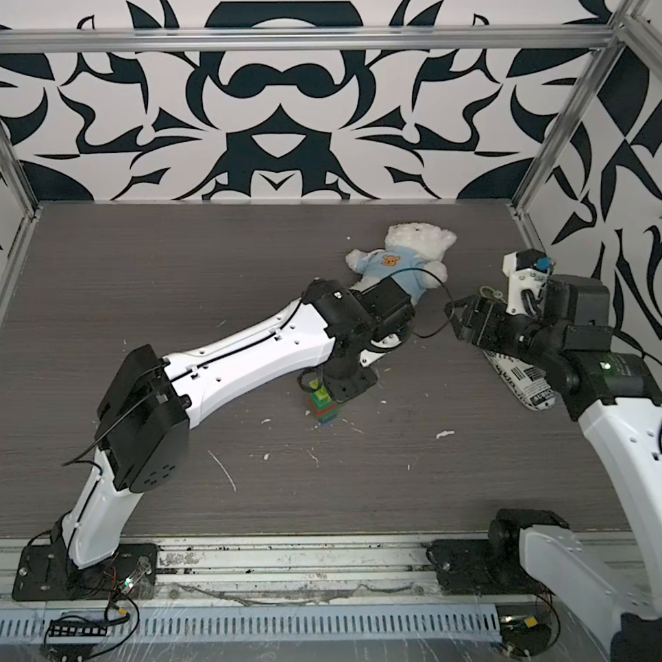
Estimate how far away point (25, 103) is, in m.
1.053
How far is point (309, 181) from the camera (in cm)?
122.7
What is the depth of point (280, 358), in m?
0.528
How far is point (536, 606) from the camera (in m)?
0.723
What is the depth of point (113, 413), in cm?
52.3
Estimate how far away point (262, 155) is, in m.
1.162
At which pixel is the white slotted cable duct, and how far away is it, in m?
(397, 621), 0.720 m
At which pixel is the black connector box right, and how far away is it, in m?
(521, 632), 0.730 m
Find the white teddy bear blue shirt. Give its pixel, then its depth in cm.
(410, 257), 101.4 cm
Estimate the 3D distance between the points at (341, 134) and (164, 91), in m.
0.387
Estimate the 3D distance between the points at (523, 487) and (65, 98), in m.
1.094
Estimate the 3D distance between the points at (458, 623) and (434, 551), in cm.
8.9
